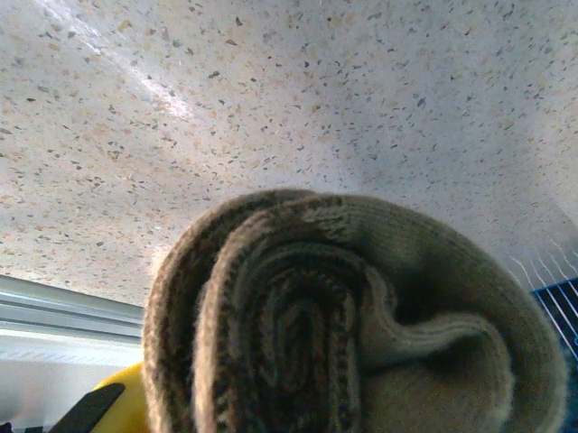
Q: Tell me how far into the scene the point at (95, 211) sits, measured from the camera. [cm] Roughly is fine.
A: approximately 18 centimeters
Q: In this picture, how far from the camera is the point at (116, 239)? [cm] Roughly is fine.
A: approximately 21 centimeters
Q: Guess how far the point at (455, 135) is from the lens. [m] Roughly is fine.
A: approximately 0.19 meters
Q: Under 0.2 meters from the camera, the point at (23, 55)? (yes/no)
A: yes
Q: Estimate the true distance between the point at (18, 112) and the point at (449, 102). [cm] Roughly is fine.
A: approximately 18 centimeters
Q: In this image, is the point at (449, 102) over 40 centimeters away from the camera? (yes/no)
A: no
